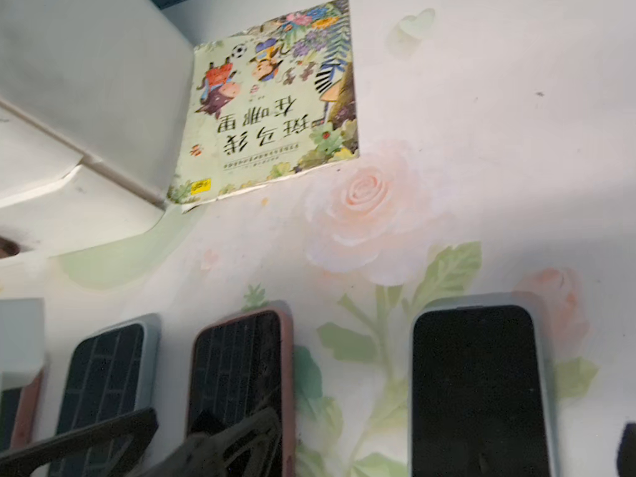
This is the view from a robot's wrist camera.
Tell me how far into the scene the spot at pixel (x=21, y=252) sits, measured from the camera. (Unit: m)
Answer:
0.453 m.
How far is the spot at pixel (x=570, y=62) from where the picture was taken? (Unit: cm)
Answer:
27.3 cm.
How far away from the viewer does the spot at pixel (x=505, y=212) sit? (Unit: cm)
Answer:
25.7 cm.
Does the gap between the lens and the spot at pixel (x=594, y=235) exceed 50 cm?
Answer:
No.
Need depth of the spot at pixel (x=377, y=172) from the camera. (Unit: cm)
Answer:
31.9 cm.
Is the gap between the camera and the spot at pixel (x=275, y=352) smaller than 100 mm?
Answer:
No.
